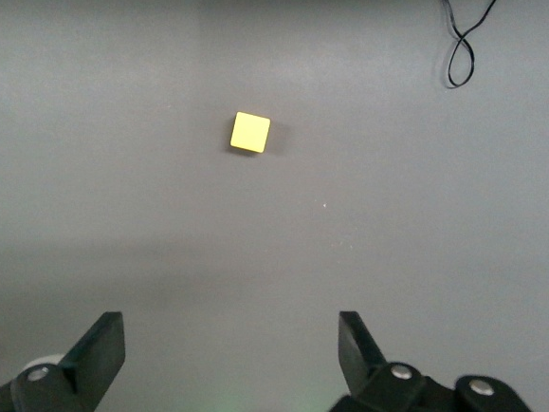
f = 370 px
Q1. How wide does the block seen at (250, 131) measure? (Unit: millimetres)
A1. Close to 49 mm.

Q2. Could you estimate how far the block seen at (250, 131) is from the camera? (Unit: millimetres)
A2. Roughly 541 mm from the viewpoint.

